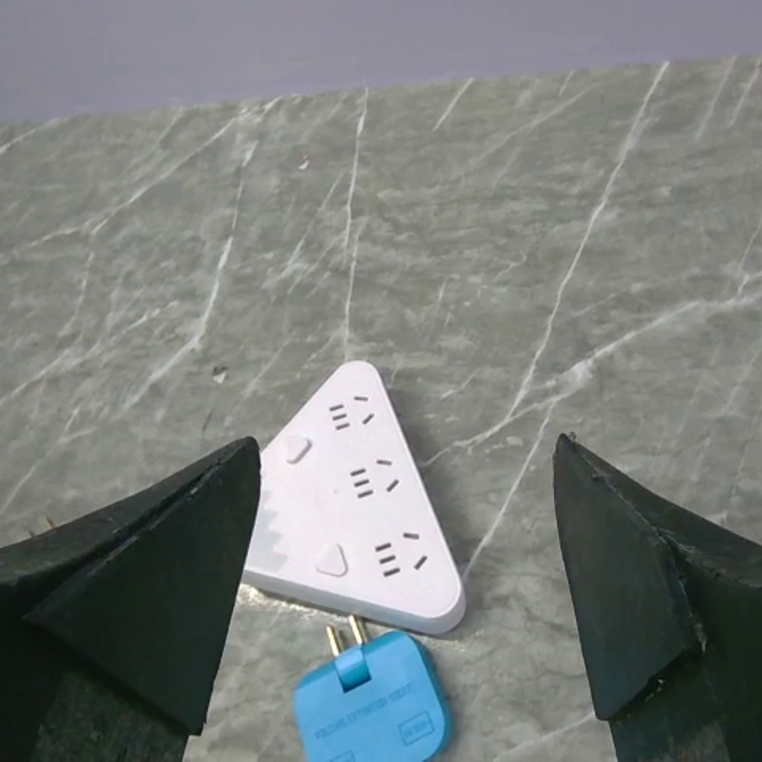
> what's the forward distance to the white power strip from the fingertips along the tool axis
About 0.050 meters along the axis.
> By how much, and which way, is the white power strip off to the side of the gripper?
My estimate is 0.032 meters left.
